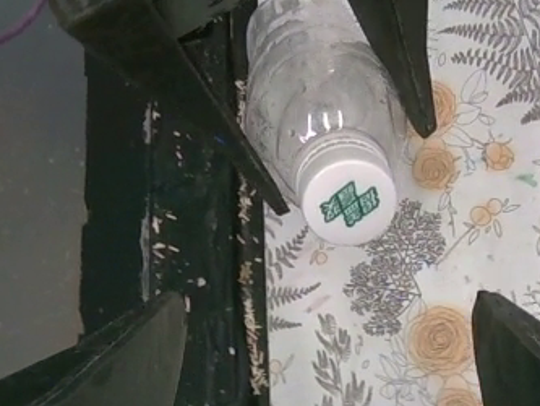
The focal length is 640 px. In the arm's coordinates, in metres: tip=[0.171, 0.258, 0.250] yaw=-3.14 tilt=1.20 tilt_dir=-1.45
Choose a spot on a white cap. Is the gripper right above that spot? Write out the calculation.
White cap: pixel (342, 184)
Spot straight below the gripper: (447, 378)
Offset right in the picture ≈ -0.004 m
Offset up in the picture ≈ 0.041 m
Picture right, in the arm's axes = (cos(yaw), sin(yaw)) = (cos(-3.14), sin(-3.14)) = (-1.000, -0.002)
Picture up, in the arm's axes = (-sin(yaw), cos(yaw)) = (0.002, -1.000)
Move = offset right * picture right + offset up * picture up = -0.004 * (-1.000, -0.002) + 0.041 * (0.002, -1.000) = (0.004, -0.041) m
Target = tip + move = (0.171, 0.258) + (0.004, -0.041) = (0.175, 0.217) m
Length of the move = sqrt(0.004^2 + (-0.041)^2) = 0.041 m
Lined up (within 0.02 m)? 0.041 >= 0.02, so no
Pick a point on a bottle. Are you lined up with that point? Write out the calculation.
Bottle: pixel (325, 120)
Spot straight below the gripper: (447, 378)
Offset right in the picture ≈ -0.015 m
Offset up in the picture ≈ 0.071 m
Picture right, in the arm's axes = (cos(yaw), sin(yaw)) = (cos(-3.14), sin(-3.14)) = (-1.000, -0.002)
Picture up, in the arm's axes = (-sin(yaw), cos(yaw)) = (0.002, -1.000)
Move = offset right * picture right + offset up * picture up = -0.015 * (-1.000, -0.002) + 0.071 * (0.002, -1.000) = (0.015, -0.071) m
Target = tip + move = (0.171, 0.258) + (0.015, -0.071) = (0.186, 0.187) m
Length of the move = sqrt(0.015^2 + (-0.071)^2) = 0.073 m
Lined up (within 0.02 m)? 0.073 >= 0.02, so no
